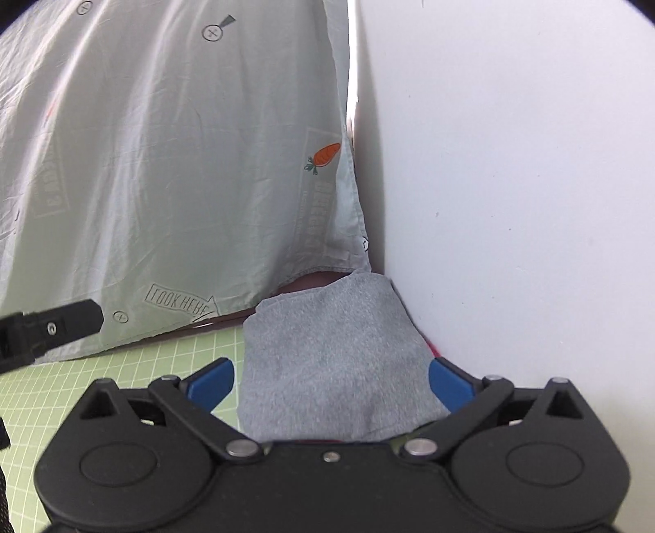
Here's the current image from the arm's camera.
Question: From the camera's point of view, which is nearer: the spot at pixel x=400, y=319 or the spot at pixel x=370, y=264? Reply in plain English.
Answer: Pretty sure it's the spot at pixel x=400, y=319.

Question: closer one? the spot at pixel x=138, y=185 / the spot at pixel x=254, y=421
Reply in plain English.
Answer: Looks like the spot at pixel x=254, y=421.

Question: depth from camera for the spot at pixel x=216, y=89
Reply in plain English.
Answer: Maybe 34.9 centimeters.

